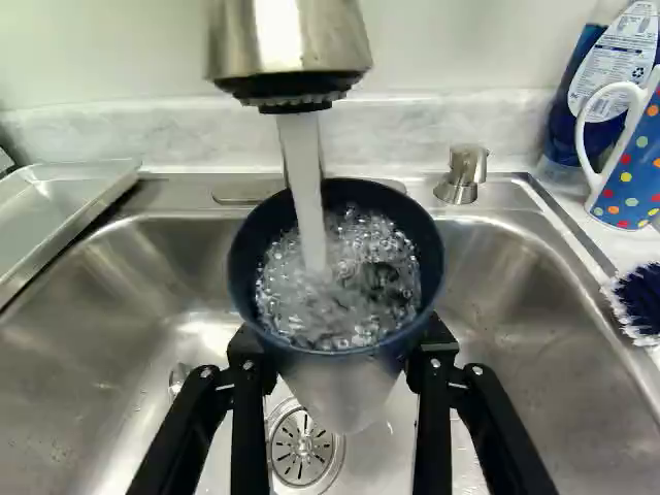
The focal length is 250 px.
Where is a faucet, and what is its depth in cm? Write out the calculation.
Position in the image: (457, 190)
Endpoints: (451, 169), (483, 182)
Size in pixels = √((483 − 451)² + (182 − 169)²) = 35 px
Actual size ≈ 3.9 cm
Depth = focal length × actual size ÷ size in pixels = 250 × 3.9 ÷ 35 = 27.9 cm
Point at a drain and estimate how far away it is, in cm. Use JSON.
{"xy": [305, 454], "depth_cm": 31.8}
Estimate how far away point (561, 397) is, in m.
0.219
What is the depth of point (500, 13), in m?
0.275
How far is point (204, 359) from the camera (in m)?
0.386
